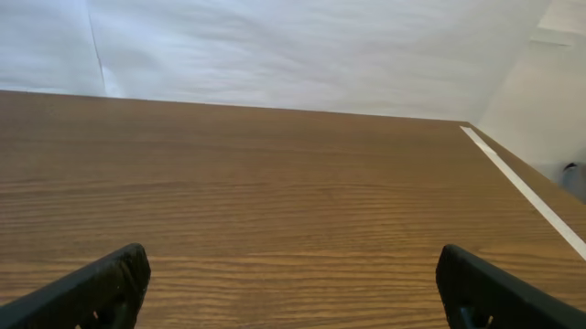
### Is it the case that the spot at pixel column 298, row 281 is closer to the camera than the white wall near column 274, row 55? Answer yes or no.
Yes.

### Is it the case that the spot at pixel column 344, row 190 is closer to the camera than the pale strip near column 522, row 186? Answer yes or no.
Yes.

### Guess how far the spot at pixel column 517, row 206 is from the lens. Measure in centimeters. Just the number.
45.4

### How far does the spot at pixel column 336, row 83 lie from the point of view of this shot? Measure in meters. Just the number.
0.622

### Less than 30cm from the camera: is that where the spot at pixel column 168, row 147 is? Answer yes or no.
No.

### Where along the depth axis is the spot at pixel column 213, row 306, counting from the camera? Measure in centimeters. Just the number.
26.0

